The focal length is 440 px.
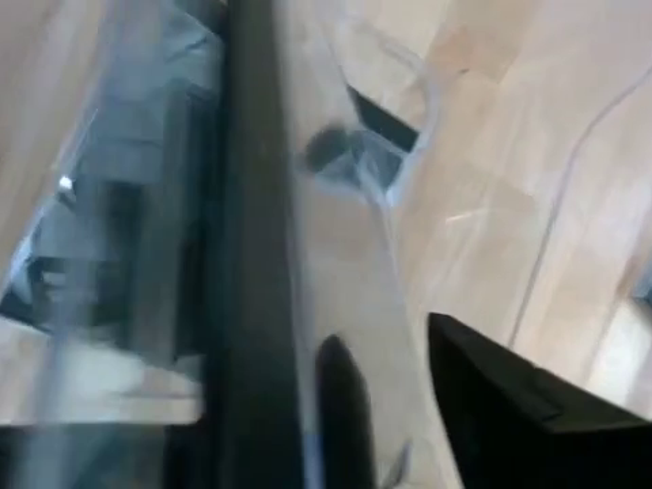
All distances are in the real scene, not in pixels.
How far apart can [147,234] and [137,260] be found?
0.035ft

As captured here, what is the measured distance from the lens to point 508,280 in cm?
24.5

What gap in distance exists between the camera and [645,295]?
28.5 centimetres

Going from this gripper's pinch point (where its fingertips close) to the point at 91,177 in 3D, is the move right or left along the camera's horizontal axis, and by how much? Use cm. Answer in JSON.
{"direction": "left", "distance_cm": 10.3}

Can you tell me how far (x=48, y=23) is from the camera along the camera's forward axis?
6.69 inches

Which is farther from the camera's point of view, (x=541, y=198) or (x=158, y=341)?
(x=541, y=198)

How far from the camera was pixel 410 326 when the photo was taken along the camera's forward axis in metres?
0.222

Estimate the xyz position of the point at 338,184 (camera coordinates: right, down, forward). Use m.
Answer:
(0.006, -0.028, 0.206)

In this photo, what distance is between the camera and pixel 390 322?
0.216 metres

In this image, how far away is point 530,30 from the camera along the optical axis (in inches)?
9.72

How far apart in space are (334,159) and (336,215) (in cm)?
2.6

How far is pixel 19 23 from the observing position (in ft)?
0.547

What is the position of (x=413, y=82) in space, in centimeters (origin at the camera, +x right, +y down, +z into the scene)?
(4.5, -8.2, 22.2)

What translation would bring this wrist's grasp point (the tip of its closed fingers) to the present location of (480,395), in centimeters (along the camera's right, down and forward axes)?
(1.3, 0.6, -3.5)

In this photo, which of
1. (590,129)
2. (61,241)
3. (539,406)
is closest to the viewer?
(539,406)

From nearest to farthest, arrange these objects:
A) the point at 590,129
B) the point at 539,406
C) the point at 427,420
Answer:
the point at 539,406 → the point at 427,420 → the point at 590,129

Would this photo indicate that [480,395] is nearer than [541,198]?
Yes

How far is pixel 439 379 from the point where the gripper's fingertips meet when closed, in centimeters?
2.0

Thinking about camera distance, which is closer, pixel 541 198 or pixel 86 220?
pixel 86 220

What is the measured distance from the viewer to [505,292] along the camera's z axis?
0.244m

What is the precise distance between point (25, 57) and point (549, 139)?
0.847 feet

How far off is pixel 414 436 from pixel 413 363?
0.038m

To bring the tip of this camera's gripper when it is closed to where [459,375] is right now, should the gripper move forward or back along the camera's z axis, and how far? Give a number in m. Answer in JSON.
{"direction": "back", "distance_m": 0.026}

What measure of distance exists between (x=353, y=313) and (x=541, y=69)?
0.587 ft

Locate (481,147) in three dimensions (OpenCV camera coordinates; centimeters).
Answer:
(8.5, -5.3, 23.7)

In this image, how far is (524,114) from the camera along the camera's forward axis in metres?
0.247

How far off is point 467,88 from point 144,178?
6.63 inches
